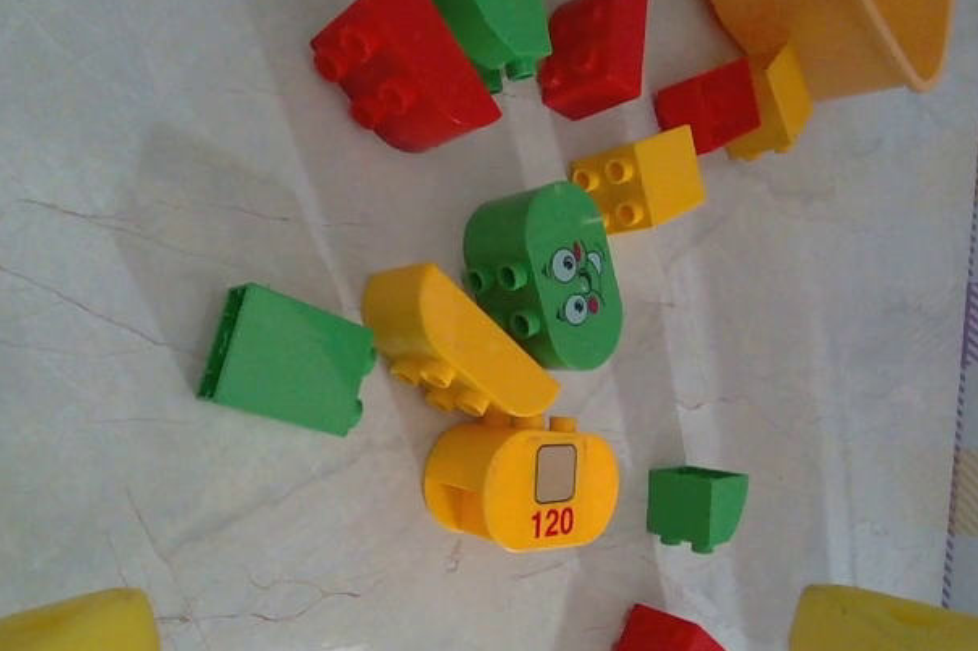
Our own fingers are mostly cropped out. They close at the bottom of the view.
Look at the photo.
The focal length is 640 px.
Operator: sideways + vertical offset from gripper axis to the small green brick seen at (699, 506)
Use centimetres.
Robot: Right 9.8 centimetres and down 9.4 centimetres
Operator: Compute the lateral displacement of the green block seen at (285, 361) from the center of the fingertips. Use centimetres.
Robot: Left 4.8 centimetres
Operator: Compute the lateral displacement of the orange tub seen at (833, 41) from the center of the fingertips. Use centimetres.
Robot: Right 16.8 centimetres
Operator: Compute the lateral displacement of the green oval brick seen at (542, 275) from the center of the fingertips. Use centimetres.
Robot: Right 2.3 centimetres
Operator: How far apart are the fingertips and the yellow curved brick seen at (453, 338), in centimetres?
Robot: 9.8 centimetres
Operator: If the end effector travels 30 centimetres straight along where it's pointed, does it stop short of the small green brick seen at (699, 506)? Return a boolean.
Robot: False
